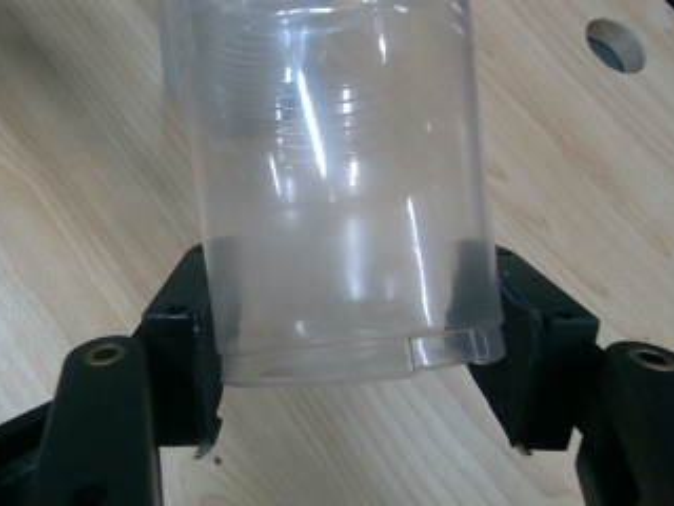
How far away from the viewer does the spot at (352, 342) sit?
=> Approximately 0.072 m
How far away from the viewer does the spot at (188, 310) sit?
=> Approximately 0.070 m
How far away from the viewer does the spot at (460, 300) sit?
=> Approximately 0.077 m
How far away from the viewer does the spot at (641, 22) sit?
=> Approximately 0.366 m
How far away from the viewer does the spot at (584, 83) sit?
=> Approximately 0.323 m
How far away from the viewer does the spot at (641, 441) sit?
=> Approximately 0.057 m
